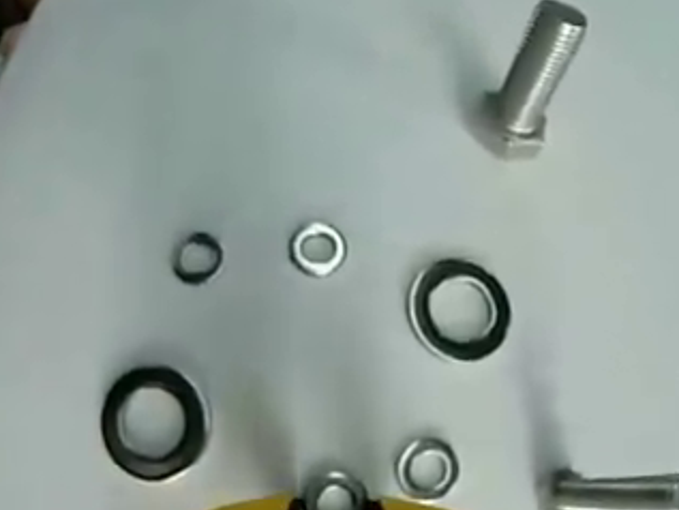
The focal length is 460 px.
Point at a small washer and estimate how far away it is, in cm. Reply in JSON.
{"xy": [313, 230], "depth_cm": 15.3}
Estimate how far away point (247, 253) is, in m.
0.15
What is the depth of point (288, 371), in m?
0.14
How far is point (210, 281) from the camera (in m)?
0.15
